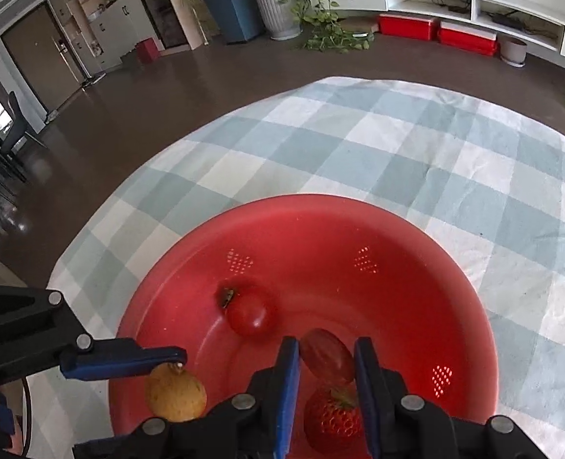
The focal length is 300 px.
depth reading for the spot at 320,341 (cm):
11.4
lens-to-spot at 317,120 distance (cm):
31.7
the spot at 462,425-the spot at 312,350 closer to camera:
spot at 462,425
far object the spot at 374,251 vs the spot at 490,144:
spot at 490,144
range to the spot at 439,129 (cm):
26.2
